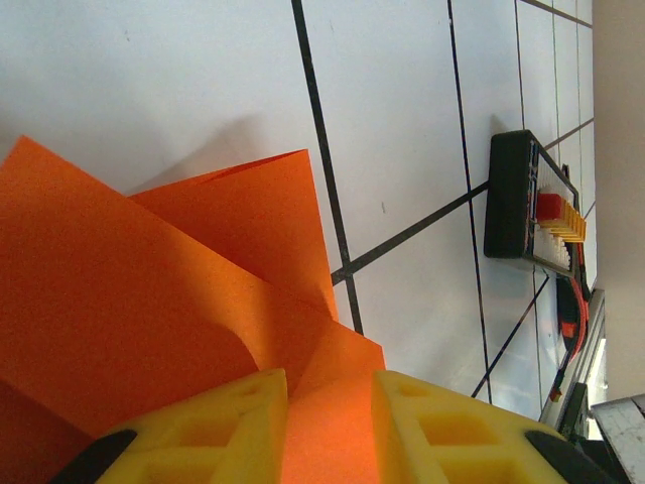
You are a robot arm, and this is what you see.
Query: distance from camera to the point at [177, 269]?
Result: In camera coordinates, the point at [177, 269] has a depth of 3.0 inches.
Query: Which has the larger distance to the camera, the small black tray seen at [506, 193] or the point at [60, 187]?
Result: Comparing the small black tray seen at [506, 193] with the point at [60, 187], the object at greater depth is the small black tray seen at [506, 193].
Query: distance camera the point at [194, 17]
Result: From the viewpoint of this photo, the point at [194, 17] is 3.3 inches away.
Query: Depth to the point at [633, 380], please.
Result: Looking through the camera, the point at [633, 380] is about 23.4 inches away.
